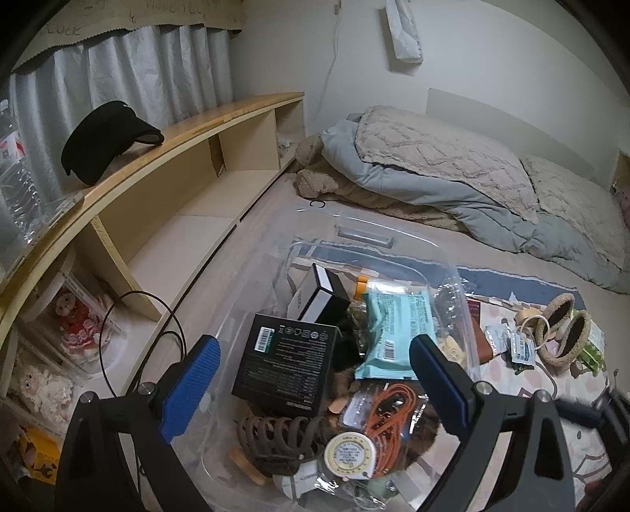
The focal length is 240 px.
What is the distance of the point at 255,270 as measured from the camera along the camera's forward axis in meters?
0.512

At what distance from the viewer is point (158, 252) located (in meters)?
0.585

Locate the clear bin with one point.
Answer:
(366, 236)

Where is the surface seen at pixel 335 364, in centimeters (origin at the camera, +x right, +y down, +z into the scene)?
(2.7, 10.9, 26.1)

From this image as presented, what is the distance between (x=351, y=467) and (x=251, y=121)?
1.034 metres

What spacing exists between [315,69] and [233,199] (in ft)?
2.544

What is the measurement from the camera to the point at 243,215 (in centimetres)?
74.6

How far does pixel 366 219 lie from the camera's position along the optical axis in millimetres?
731

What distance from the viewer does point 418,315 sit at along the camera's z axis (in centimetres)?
30.1

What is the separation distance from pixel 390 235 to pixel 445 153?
53.2 centimetres

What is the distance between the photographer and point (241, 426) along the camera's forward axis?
0.659 feet

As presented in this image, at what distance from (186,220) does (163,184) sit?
152 millimetres

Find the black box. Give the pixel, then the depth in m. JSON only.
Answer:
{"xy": [284, 370], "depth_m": 0.239}

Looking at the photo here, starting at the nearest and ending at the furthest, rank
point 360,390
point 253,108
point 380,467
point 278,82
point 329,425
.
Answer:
point 380,467, point 329,425, point 360,390, point 253,108, point 278,82

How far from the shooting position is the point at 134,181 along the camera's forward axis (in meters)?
0.304

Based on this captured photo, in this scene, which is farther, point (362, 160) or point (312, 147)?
point (312, 147)

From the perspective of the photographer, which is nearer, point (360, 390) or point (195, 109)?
point (360, 390)

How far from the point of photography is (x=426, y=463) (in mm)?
258

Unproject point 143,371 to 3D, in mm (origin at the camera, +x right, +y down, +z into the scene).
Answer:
(-342, 208, 371)
